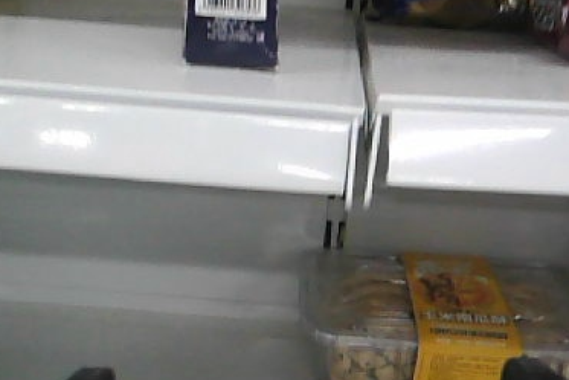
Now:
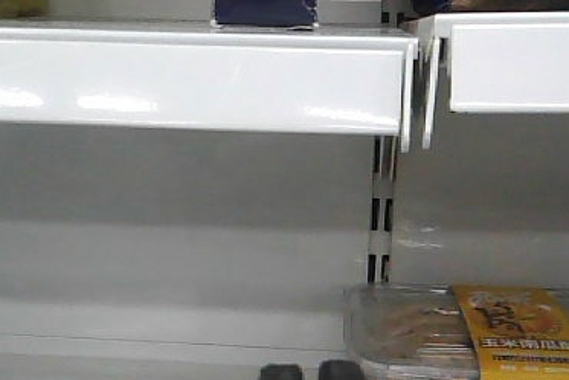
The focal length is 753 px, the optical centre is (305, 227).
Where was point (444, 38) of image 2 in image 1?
[385, 116]
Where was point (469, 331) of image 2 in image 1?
[411, 303]
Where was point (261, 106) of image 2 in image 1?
[224, 165]
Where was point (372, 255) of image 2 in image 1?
[329, 221]
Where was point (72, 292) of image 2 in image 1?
[45, 246]
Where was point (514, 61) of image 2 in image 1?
[441, 142]
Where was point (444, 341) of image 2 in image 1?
[389, 311]
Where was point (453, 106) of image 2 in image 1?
[390, 178]
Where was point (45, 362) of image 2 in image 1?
[20, 310]
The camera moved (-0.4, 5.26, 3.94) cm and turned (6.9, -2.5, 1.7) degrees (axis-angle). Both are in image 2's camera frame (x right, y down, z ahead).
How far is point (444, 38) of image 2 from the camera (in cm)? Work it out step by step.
Same point in image 1: (385, 116)
Lens distortion: small
With the camera's turn undone = (385, 116) rotated by (-6.9, 2.5, -1.7) degrees = (415, 204)
Shift in y = 204 − 38 = 166 px
Pixels from centre = 204 − 227 = -23 px
Depth = (focal length × move down − pixels from centre × move ahead) ÷ shift = (753 × 5.26 − (-23) × 3.94) ÷ 166 = (3960.78 − (-90.62)) ÷ 166 = 4051.4 ÷ 166 = 24.4 cm
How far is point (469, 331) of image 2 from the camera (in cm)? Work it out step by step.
Same point in image 1: (411, 303)
Lens distortion: small
With the camera's turn undone = (411, 303) rotated by (-6.9, 2.5, -1.7) degrees = (451, 393)
Shift in y = 393 − 331 = 62 px
Pixels from centre = 393 − 227 = 166 px
Depth = (focal length × move down − pixels from centre × move ahead) ÷ shift = (753 × 5.26 − 166 × 3.94) ÷ 62 = (3960.78 − 654.04) ÷ 62 = 3306.74 ÷ 62 = 53.3 cm
